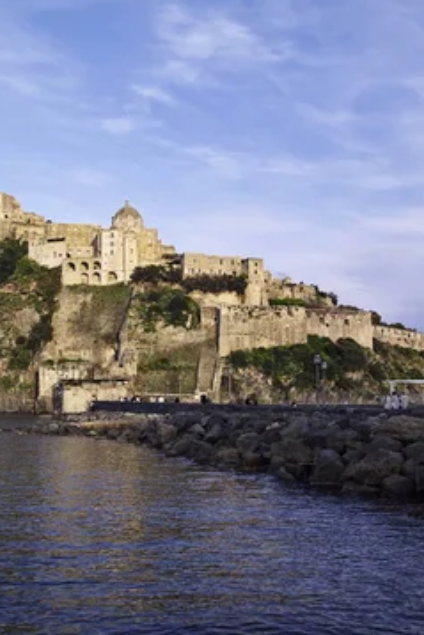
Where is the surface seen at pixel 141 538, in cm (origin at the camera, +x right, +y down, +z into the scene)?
(-168, 525, 1792)

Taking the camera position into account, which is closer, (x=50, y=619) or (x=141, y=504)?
(x=50, y=619)

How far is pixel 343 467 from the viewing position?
28.6 metres

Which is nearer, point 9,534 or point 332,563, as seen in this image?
point 332,563

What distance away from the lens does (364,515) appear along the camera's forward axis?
21.8 metres

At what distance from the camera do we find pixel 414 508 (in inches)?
903

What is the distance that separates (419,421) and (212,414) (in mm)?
27271

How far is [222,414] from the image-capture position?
54034mm

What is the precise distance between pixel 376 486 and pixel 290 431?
33.2ft

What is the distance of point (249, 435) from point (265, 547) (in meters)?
22.7

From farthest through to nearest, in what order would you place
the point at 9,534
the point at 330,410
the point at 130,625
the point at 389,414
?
the point at 330,410 > the point at 389,414 > the point at 9,534 > the point at 130,625

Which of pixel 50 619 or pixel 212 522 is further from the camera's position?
pixel 212 522

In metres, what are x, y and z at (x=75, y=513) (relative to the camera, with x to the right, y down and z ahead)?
(-3.97, 5.73, 21.96)

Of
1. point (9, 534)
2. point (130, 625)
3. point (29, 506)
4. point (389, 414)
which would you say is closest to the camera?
point (130, 625)

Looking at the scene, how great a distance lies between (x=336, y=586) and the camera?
13366 mm

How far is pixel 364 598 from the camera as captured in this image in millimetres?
12532

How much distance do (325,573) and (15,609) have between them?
589 cm

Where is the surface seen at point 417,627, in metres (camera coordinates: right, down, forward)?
(2.96, 4.48, 11.00)

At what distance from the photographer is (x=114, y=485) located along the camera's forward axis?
2901cm

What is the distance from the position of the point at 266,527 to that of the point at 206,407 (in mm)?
46891

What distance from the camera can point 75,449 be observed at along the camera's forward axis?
50.6 metres

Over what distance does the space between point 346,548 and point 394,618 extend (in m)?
5.33

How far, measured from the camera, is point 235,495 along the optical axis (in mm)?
26151
